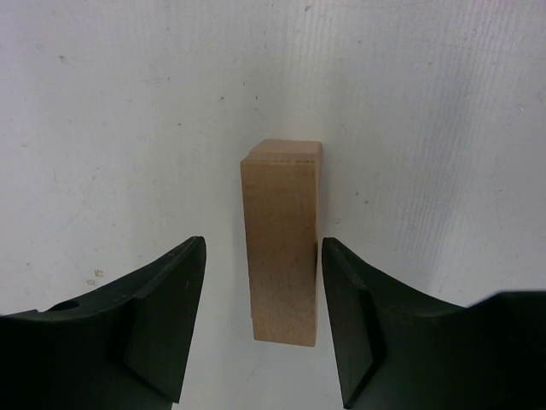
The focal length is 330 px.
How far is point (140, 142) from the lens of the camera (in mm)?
180

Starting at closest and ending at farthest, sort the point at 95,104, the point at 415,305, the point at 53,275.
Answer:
the point at 415,305 → the point at 95,104 → the point at 53,275

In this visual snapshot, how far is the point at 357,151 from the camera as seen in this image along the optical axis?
161 mm

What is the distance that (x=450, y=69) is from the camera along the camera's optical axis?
0.14 metres

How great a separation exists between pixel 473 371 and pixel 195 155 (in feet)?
0.52

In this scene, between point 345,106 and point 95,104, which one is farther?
point 95,104

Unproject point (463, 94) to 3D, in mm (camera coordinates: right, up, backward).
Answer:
(81, 50, -144)

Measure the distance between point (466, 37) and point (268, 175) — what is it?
10.1 cm

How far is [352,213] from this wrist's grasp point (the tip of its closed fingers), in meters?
0.06

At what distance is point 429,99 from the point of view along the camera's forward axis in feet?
0.48

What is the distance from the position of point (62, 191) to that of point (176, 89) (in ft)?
0.33

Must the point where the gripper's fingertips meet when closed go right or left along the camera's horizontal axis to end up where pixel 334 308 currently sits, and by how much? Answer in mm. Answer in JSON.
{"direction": "right", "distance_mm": 28}

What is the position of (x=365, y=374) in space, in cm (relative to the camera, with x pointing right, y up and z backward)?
(2.1, -4.0, -8.0)

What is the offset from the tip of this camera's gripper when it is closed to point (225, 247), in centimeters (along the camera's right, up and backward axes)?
(-2.3, 0.1, -4.6)

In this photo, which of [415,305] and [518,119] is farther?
[518,119]

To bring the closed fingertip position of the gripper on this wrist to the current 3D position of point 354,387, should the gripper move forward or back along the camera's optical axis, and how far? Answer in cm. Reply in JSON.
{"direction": "back", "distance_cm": 5.7}

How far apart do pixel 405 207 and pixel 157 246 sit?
14.4cm

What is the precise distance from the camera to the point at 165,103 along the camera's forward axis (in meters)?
0.17

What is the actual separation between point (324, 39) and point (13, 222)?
0.740 ft

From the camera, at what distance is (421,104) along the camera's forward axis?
0.487 feet

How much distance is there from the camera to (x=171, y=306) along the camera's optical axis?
103 mm

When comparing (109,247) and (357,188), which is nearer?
(357,188)

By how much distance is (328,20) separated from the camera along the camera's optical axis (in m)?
0.14

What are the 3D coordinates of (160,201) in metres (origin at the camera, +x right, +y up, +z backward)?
(-0.068, 0.004, -0.191)

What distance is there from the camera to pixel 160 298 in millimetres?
94

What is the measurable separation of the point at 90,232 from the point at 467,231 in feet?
0.72

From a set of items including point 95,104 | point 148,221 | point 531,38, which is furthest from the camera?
point 148,221
